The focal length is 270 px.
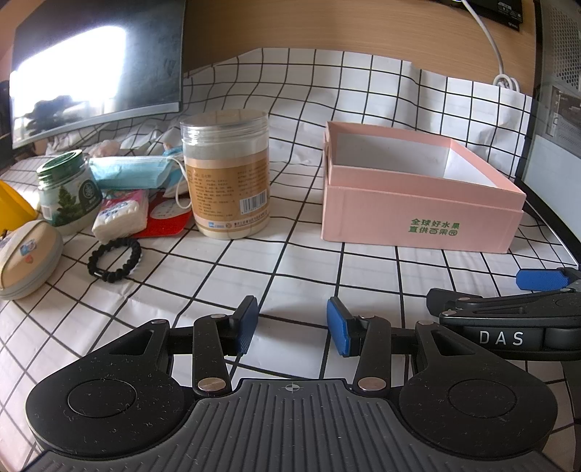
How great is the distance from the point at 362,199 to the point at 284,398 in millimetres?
168

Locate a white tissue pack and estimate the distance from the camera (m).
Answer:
[122,214], 0.201 m

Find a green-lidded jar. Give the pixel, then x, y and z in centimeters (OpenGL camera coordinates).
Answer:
(67, 191), at (-23.1, 5.3, -20.1)

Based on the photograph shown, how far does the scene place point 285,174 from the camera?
1.082 feet

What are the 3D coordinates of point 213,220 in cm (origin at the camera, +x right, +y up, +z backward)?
(-6.1, 1.7, -20.1)

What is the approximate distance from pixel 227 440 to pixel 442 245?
0.756ft

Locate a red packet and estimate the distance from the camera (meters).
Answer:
(165, 218), 0.235 meters

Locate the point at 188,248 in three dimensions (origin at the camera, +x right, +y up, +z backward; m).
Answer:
(-0.085, -0.005, -0.209)

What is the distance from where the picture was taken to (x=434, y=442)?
1.45 inches

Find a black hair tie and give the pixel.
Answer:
(114, 260)

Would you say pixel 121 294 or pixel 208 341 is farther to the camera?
pixel 121 294

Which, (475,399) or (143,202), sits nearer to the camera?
(475,399)

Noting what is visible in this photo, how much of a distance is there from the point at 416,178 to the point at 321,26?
0.31 meters

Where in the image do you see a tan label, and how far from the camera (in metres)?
[227, 174], 0.182 metres

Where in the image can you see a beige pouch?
(25, 258)

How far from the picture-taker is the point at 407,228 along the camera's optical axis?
20.9cm

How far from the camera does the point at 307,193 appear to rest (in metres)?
0.29

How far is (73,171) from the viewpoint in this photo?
20.3 cm

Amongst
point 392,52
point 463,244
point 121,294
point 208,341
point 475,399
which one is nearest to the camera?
point 475,399

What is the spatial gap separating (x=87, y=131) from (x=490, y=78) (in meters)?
0.75

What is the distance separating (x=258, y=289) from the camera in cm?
17.9

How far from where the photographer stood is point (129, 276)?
18.0cm

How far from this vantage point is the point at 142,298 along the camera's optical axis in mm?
165
